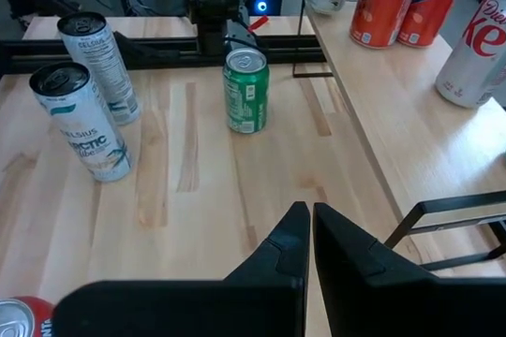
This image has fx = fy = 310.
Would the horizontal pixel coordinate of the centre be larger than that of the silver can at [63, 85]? yes
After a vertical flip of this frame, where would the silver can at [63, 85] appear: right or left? left
